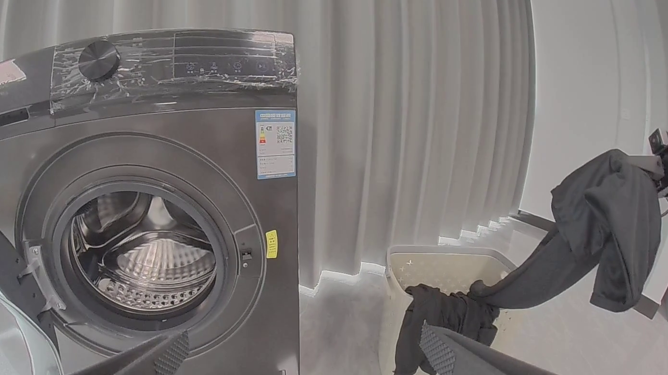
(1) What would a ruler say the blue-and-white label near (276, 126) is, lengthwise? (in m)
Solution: 0.109 m.
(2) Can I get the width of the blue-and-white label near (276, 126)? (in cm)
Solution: 6.4 cm.
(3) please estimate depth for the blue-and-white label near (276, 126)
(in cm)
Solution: 38.2 cm.
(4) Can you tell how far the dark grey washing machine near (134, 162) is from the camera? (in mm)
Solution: 328 mm.
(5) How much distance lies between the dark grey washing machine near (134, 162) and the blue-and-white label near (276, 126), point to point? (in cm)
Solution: 22.3 cm.
